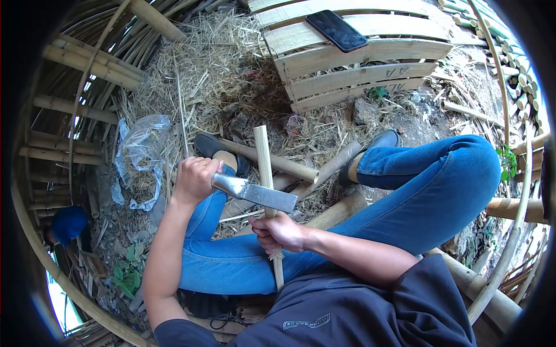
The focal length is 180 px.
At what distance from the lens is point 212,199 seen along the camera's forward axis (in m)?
0.496

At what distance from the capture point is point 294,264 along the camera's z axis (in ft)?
1.290

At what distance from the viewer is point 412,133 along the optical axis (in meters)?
0.574

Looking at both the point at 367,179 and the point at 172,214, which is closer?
the point at 172,214

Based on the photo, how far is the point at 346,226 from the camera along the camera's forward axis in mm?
402

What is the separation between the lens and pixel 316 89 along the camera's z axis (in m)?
0.503

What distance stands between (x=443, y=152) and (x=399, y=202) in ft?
0.449

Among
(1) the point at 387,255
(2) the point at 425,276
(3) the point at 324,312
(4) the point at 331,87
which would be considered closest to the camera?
(2) the point at 425,276

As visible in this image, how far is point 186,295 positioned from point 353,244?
0.762m

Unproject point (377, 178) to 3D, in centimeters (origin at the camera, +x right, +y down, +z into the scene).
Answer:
(24.8, -0.1, 42.3)

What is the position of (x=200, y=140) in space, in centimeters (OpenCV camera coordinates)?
(-33.8, -15.9, 66.5)

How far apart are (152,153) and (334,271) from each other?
910mm

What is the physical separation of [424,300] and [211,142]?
758 millimetres

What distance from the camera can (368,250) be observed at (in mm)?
272

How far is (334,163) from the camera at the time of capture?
1.911ft

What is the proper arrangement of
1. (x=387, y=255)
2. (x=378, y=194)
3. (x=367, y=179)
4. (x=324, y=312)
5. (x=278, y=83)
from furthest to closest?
(x=278, y=83)
(x=378, y=194)
(x=367, y=179)
(x=387, y=255)
(x=324, y=312)

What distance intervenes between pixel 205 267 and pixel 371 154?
0.521 metres

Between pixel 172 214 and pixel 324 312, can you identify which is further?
pixel 172 214

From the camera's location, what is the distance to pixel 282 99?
66.7cm

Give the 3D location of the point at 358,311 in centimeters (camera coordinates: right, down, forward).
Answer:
(10.1, 17.7, 17.3)

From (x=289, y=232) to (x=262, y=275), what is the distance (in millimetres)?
170

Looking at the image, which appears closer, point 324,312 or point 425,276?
point 425,276

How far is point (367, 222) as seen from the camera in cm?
34.6
